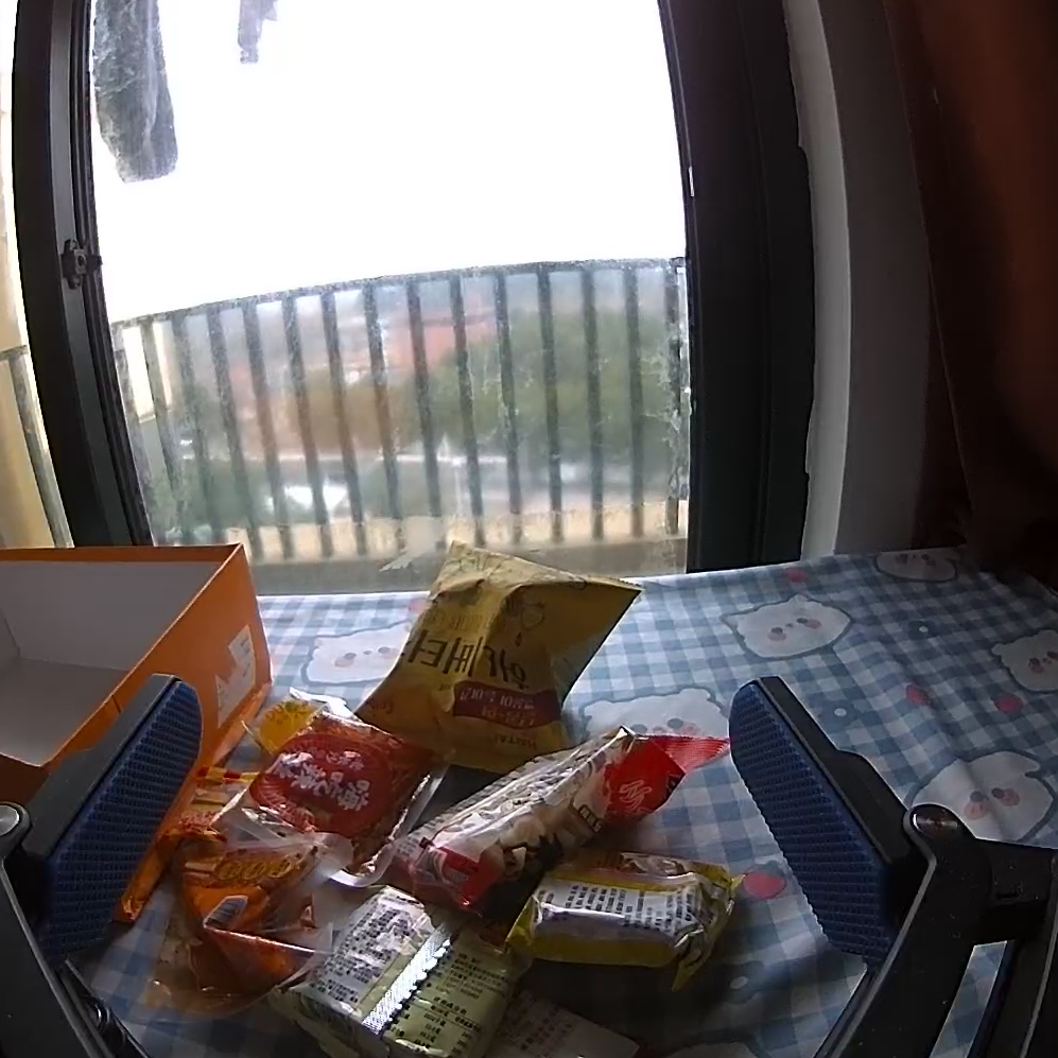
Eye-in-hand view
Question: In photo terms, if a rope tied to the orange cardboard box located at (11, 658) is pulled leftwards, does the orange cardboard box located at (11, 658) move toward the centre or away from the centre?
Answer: Away from the centre.

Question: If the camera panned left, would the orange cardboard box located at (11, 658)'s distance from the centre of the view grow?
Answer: No.

